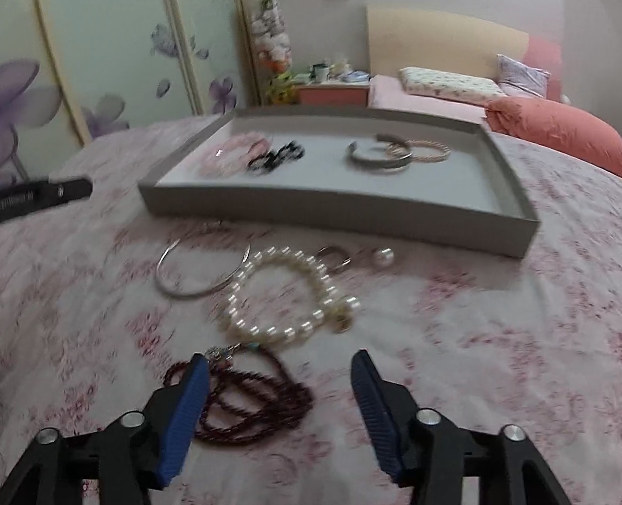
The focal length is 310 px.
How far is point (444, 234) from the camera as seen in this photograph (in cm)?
20.0

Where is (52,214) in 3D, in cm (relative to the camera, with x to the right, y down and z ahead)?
(-34.2, -6.1, 30.5)

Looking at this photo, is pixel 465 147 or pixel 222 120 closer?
pixel 465 147

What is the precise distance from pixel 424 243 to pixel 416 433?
161 mm

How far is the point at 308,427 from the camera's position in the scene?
0.407 feet

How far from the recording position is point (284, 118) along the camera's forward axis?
0.38 meters

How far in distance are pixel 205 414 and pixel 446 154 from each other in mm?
329

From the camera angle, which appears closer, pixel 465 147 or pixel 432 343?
pixel 432 343

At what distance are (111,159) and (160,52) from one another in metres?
1.16

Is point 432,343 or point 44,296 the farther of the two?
point 44,296

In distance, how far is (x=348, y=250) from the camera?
20.9cm

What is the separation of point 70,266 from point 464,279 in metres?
0.32

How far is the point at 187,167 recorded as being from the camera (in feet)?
1.01

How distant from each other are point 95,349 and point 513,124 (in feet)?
4.57

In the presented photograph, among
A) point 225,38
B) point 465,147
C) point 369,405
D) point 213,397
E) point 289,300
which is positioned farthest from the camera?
point 225,38

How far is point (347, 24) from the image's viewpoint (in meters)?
1.74

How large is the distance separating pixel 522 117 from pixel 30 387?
1.39 m

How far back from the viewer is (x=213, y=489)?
0.10m

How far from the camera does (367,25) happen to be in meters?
1.71

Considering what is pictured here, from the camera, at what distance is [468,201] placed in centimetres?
24.8

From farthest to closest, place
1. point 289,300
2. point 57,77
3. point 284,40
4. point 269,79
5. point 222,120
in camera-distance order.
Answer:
point 269,79 > point 284,40 > point 57,77 > point 222,120 > point 289,300

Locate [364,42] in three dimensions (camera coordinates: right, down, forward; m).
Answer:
(0.412, -1.500, 1.812)

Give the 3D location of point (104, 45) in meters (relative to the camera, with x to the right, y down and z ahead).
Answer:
(-0.774, -0.854, 0.807)
